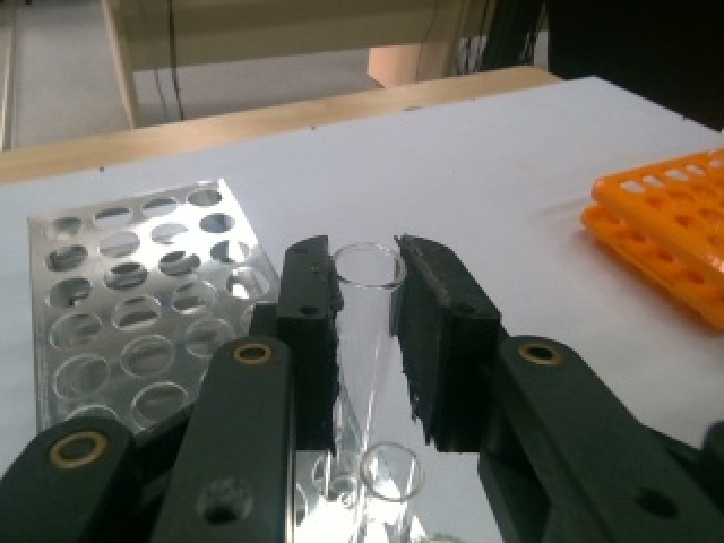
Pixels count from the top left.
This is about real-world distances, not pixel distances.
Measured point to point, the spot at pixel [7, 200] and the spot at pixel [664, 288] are 0.482 m apart.
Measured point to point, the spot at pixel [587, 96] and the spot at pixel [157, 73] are 1.277 m apart.
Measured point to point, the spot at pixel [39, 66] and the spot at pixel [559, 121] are 2.559 m apart.
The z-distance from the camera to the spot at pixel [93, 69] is 2.223 m.
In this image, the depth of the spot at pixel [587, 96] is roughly 0.599 m.
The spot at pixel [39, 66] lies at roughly 2.208 m from the camera.
